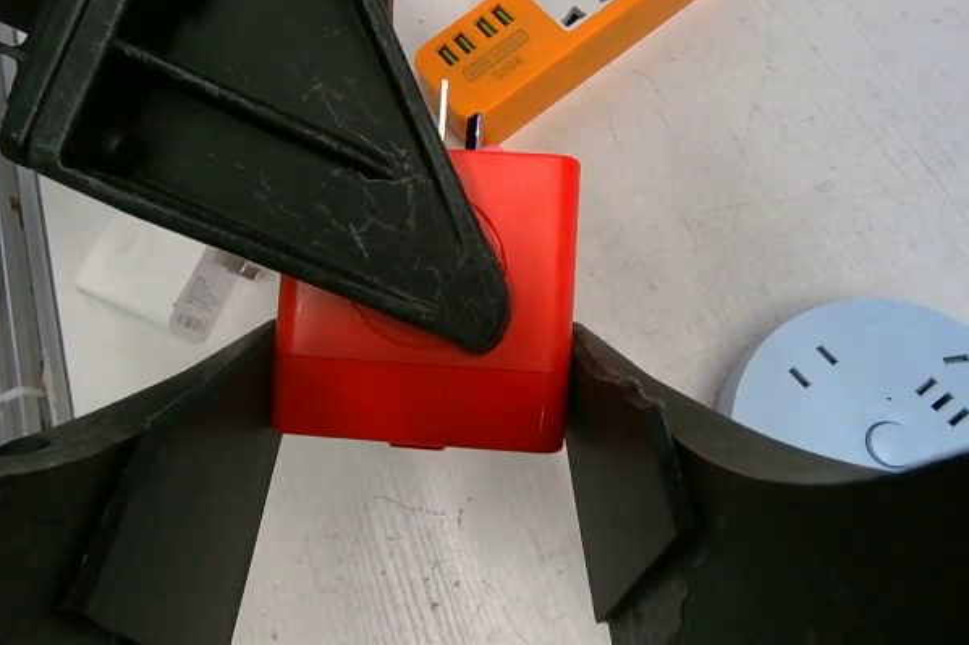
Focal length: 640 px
Horizontally in the image, which side of the gripper is the red cube adapter near (363, 377) on?
(a) right (b) left
Answer:
b
If we moved the round blue socket near (859, 382) instead of the camera, which way sideways would it need to go to be horizontally centred in the photo?
(a) left (b) right
Answer:
a
If someone dragged the round blue socket near (859, 382) to the red cube adapter near (363, 377), would that drag bring the object closer to the camera or farther from it?
(a) farther (b) closer
Answer:
b
